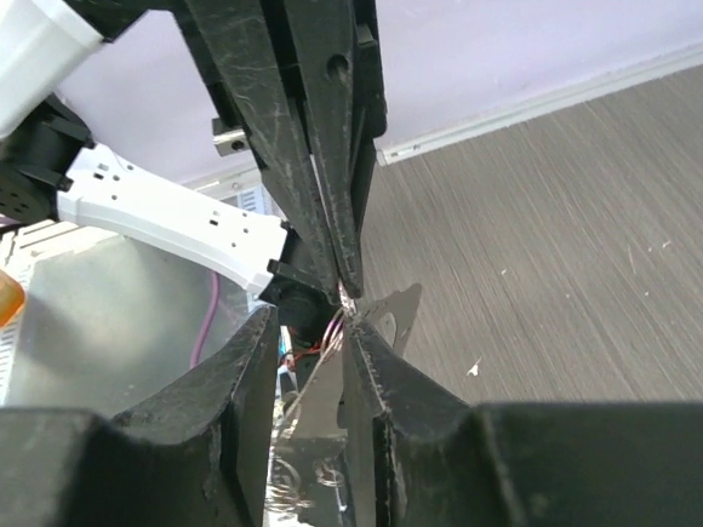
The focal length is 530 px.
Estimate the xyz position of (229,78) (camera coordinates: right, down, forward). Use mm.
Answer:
(-41, -62, 172)

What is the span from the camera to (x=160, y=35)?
614mm

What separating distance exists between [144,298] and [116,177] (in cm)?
27.7

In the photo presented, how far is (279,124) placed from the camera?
178mm

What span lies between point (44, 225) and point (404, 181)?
586 mm

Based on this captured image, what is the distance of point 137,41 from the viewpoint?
613mm

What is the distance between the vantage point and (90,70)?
2.056 feet

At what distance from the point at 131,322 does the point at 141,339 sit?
0.03m

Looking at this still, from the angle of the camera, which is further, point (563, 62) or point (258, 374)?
point (563, 62)

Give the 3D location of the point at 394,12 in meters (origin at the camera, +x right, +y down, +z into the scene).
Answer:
(0.053, -0.313, 0.654)

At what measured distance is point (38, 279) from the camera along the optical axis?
75.3 centimetres

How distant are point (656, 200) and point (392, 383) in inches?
24.17

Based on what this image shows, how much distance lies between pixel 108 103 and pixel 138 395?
1.242 ft

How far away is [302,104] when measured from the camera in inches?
7.26

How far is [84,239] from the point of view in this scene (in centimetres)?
78.0

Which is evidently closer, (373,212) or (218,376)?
(218,376)

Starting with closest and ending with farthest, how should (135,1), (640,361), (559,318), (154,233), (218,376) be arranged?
(218,376)
(135,1)
(154,233)
(640,361)
(559,318)

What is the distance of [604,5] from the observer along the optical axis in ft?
2.33

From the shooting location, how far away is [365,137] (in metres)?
0.23

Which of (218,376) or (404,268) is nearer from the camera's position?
(218,376)

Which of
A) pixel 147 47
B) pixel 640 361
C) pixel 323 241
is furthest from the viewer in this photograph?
pixel 147 47

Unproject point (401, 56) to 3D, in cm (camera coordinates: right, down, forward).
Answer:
(6.6, -27.8, 70.5)

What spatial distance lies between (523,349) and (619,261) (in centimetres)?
14.6
